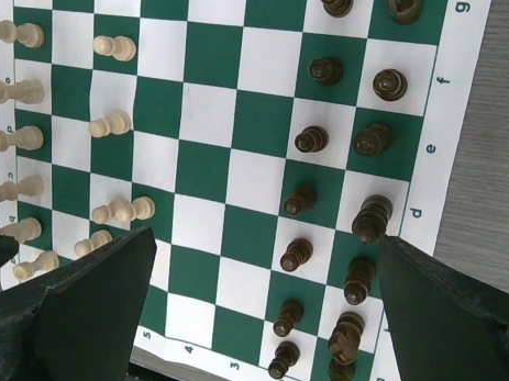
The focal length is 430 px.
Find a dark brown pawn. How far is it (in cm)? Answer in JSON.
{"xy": [287, 354], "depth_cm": 27.6}
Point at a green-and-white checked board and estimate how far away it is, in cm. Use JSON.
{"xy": [219, 8], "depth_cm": 25.8}
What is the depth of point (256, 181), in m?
0.272
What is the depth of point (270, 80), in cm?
25.6
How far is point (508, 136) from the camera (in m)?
0.221
